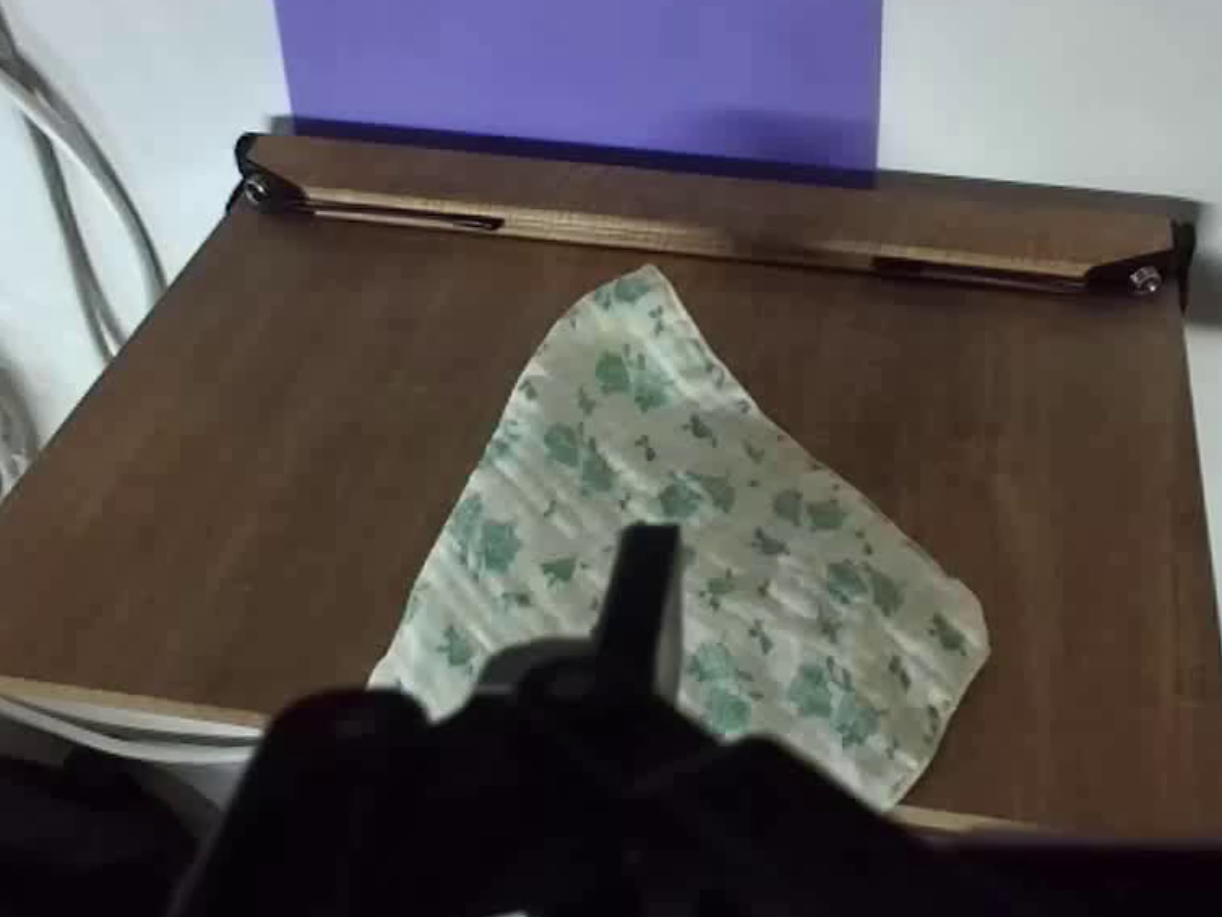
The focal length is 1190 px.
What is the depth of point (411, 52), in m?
0.511
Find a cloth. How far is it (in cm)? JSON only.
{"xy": [831, 619], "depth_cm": 34.5}
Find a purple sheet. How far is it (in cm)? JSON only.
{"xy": [651, 51], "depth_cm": 49.8}
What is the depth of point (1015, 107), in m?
0.490
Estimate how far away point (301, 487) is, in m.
0.402
